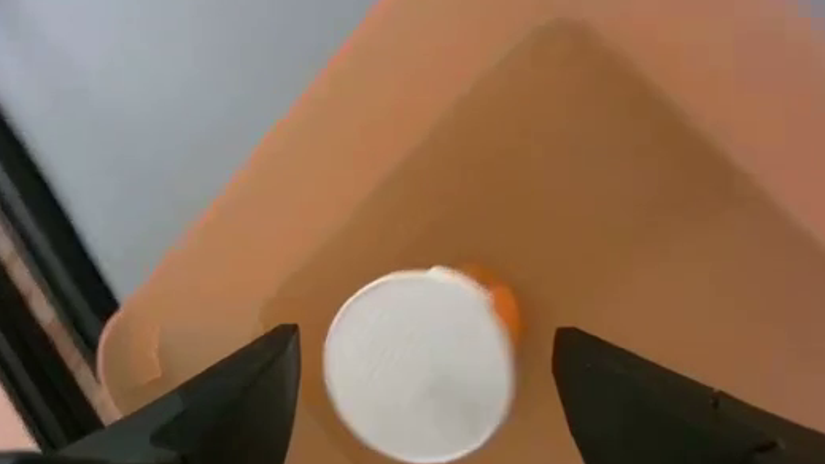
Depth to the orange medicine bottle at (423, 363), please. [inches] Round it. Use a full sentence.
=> The camera is separated from the orange medicine bottle at (423, 363) by 5 in.
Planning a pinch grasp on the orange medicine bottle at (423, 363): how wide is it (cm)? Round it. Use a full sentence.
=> A grasp on the orange medicine bottle at (423, 363) requires a jaw opening of about 5 cm.
